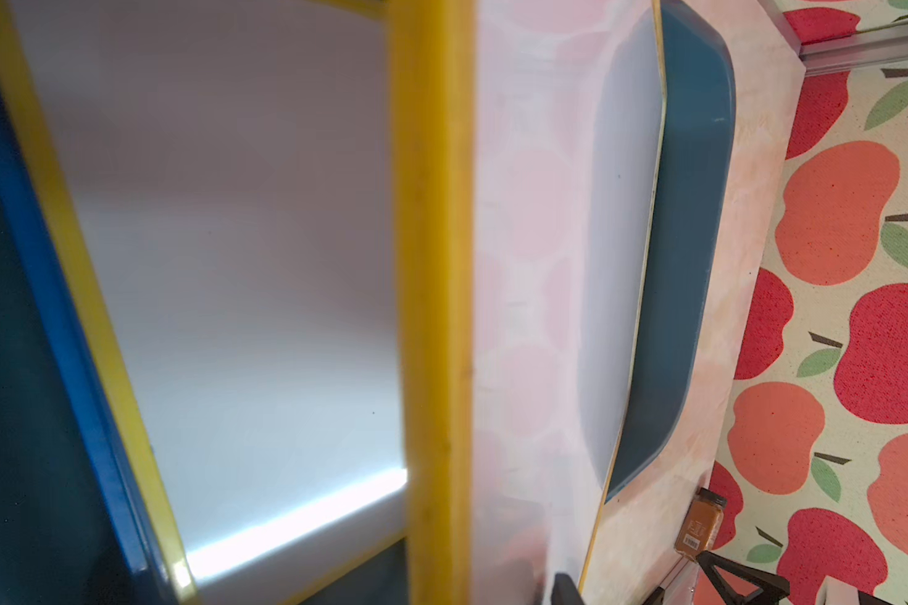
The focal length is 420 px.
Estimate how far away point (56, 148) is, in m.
0.10
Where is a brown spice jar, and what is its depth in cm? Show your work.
Position in the image: (700, 525)
Edge pixels: (687, 560), (713, 493)
Size in the image = sqrt((713 - 687)^2 + (560 - 493)^2) = 72 px
Physical size: about 10.7 cm
Depth = focal length * physical size / size in the image = 420 * 10.7 / 72 = 62.4 cm
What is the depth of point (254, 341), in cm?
13.8
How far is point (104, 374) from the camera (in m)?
0.12
